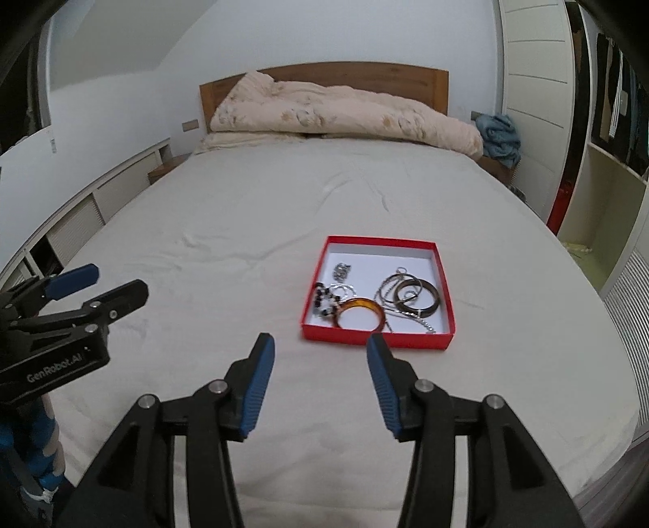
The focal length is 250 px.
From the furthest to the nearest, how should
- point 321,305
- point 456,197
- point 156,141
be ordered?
1. point 156,141
2. point 456,197
3. point 321,305

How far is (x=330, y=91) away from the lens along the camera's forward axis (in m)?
1.289

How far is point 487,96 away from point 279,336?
2.164m

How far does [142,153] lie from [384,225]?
6.495 ft

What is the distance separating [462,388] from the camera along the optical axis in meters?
0.260

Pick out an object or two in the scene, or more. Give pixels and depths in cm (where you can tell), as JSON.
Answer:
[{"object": "silver chain", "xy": [424, 322]}, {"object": "dark brown bangle", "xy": [436, 296]}, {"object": "beaded bracelet", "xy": [322, 303]}, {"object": "rumpled cream duvet", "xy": [345, 109], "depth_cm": 116.2}, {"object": "red box", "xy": [412, 340], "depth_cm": 29.8}, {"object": "wooden headboard", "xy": [324, 75], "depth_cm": 132.2}]

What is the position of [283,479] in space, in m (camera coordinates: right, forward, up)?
(-0.041, 0.200, -0.223)

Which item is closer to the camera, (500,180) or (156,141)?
(500,180)

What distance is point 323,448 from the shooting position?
228mm

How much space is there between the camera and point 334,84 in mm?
1361

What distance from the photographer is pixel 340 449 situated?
0.226 metres

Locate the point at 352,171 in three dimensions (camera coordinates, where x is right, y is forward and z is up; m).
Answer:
(0.112, 0.845, 0.368)

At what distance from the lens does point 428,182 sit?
2.483 feet

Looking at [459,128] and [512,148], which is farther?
[512,148]

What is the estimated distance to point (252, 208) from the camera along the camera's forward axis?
0.658 m

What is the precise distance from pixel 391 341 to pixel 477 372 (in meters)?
0.136

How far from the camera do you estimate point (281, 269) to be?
458mm

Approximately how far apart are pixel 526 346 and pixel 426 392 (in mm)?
367
